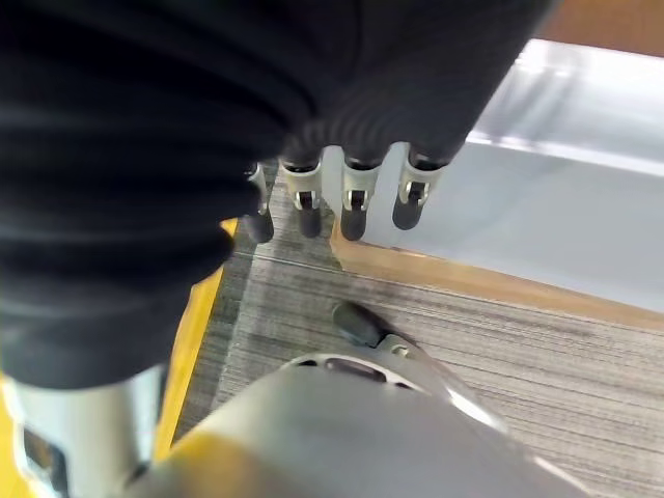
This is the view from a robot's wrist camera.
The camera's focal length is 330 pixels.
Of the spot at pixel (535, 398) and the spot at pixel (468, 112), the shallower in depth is the spot at pixel (468, 112).
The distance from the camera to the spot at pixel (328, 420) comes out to 14.4cm.
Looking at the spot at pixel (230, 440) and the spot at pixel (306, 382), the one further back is the spot at pixel (306, 382).
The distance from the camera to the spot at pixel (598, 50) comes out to 13.1cm.
